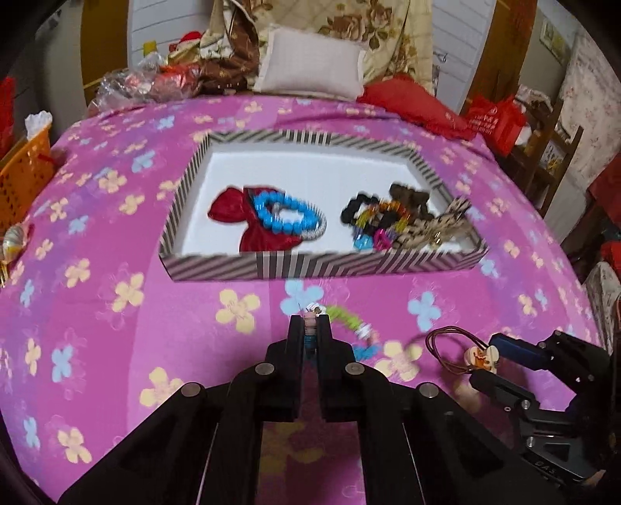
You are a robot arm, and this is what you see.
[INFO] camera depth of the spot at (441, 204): 11.3 inches
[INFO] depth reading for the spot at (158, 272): 7.1 inches
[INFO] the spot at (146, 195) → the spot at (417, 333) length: 13.1 inches
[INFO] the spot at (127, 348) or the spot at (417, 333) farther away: the spot at (417, 333)
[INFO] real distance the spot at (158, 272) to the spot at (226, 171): 6.3 inches
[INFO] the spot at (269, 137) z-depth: 11.8 inches
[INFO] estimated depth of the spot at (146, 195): 9.4 inches
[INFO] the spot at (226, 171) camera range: 10.9 inches
